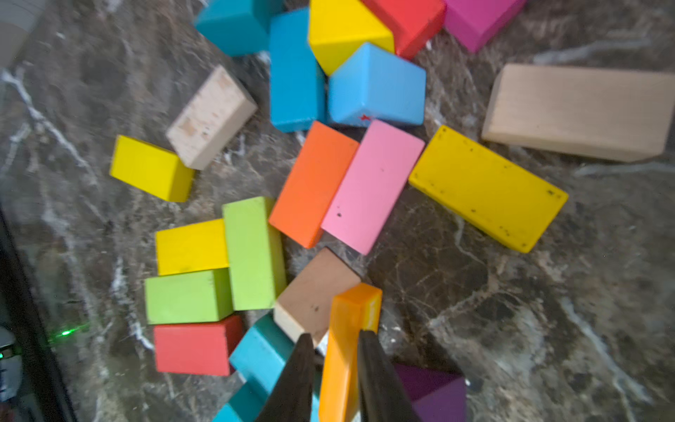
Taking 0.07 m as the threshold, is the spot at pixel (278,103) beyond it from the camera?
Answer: Yes
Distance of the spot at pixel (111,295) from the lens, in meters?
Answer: Roughly 0.196 m
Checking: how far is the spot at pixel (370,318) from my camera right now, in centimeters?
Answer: Roughly 11.5 cm
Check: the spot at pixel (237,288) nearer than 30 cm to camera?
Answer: Yes
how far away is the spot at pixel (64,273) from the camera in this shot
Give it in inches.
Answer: Roughly 8.4 in
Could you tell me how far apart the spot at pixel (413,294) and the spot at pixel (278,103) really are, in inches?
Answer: Roughly 4.9 in
